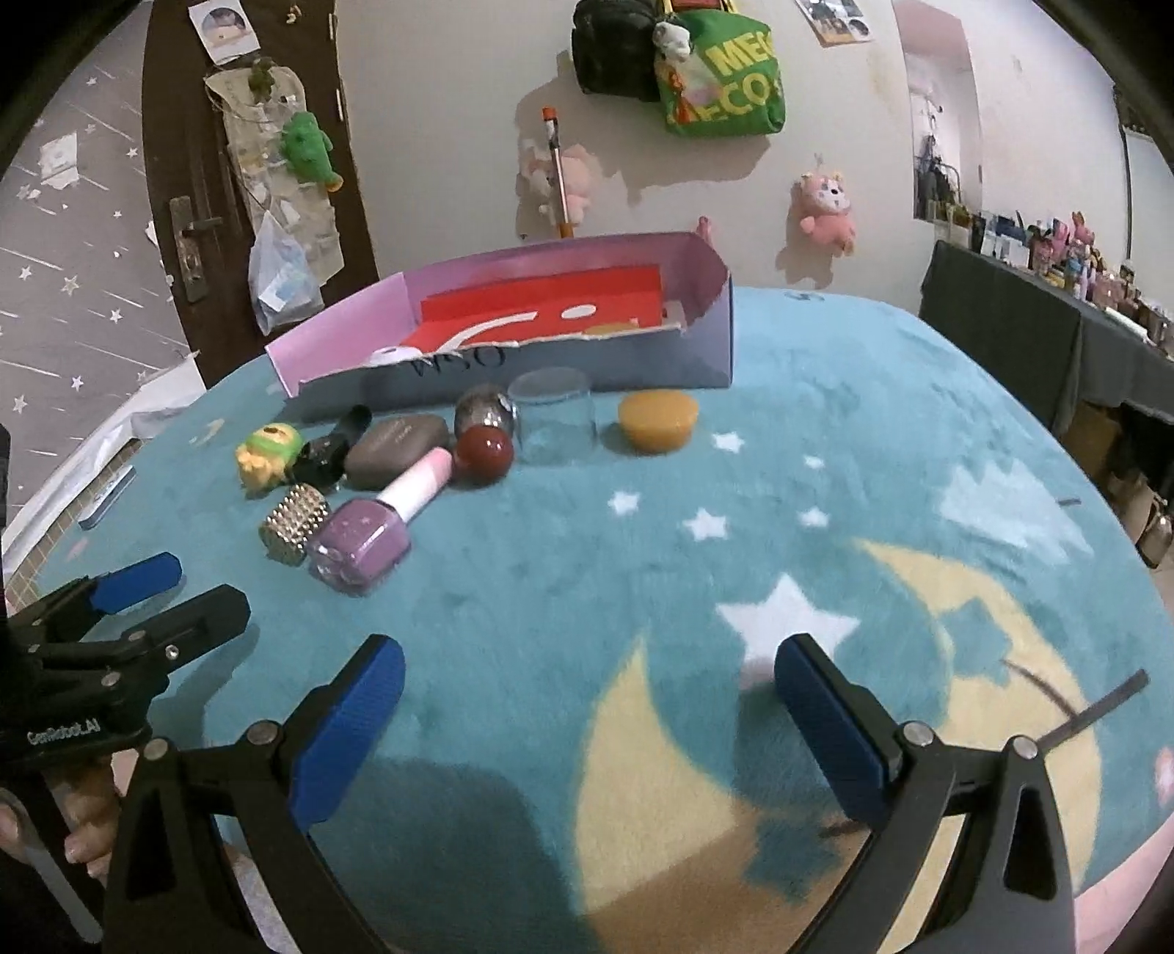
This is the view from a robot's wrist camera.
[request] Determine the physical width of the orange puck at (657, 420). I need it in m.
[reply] About 0.035m across.
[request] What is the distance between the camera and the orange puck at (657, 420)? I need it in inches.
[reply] Maybe 7.7in.
